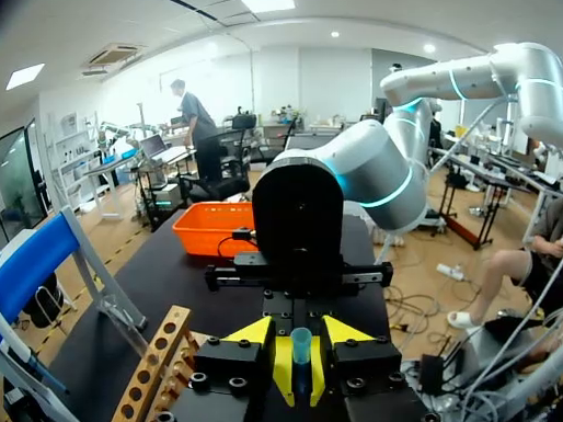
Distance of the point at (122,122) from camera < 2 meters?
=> no
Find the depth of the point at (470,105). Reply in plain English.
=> 3.85 meters.
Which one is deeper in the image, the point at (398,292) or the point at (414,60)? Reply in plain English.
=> That would be the point at (414,60).
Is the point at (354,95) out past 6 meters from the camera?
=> no
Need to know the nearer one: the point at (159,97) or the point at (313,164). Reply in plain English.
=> Closer: the point at (313,164)
